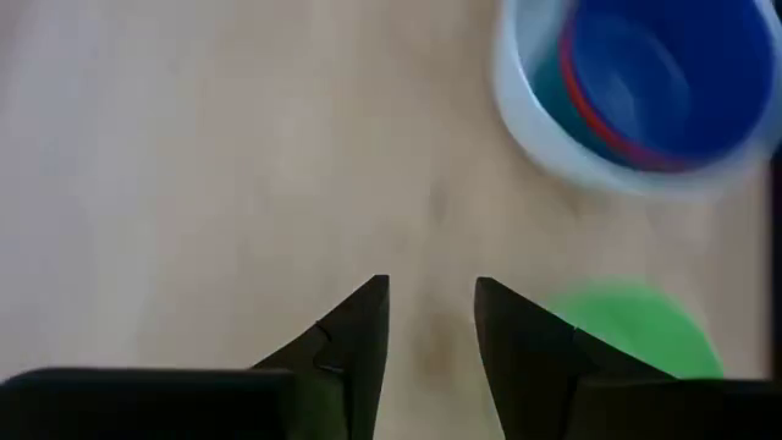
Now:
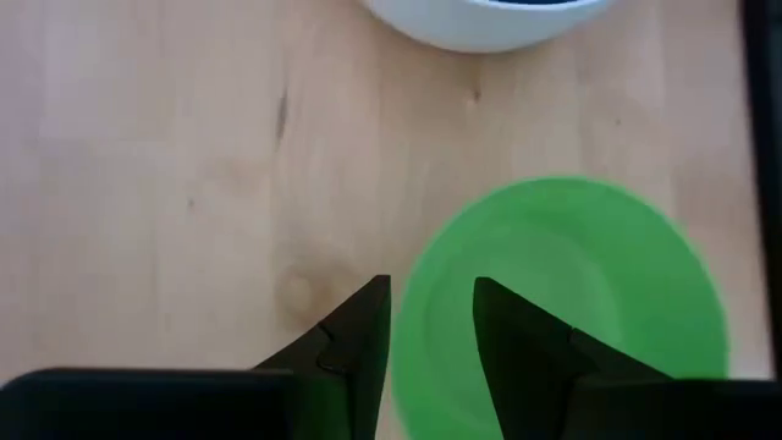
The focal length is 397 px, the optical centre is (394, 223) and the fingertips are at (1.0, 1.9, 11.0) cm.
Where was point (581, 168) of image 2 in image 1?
[643, 287]
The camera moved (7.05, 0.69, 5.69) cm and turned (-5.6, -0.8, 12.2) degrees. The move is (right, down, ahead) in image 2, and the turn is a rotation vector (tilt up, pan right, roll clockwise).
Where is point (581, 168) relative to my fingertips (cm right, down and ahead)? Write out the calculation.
Match in image 1: (643, 287)
Lens distortion: small
With the camera's turn undone = (643, 287) rotated by (5.6, 0.8, -12.2) degrees = (653, 194)
Parallax in x = 653 - 581 = 72 px
Pixels from centre = 653 - 394 = 259 px
Depth = (focal length · move right - pixels from centre · move ahead) / parallax = (397 · 7.05 - 259 · 5.69) / 72 = (2798.85 - 1473.71) / 72 = 1325.14 / 72 = 18.4 cm
Right of the camera = (x - centre x) · depth / focal length = (581 - 394) · 18.4 / 397 = 8.7 cm
Down from the camera = (y - centre y) · depth / focal length = (168 - 223) · 18.4 / 397 = -2.5 cm
From the fingertips = (right, down, depth) - fingertips = (8.7, -2.5, 18.4) - (1.0, 1.9, 11.0) = (7.7, -4.4, 7.4) cm
Between the fingers? no
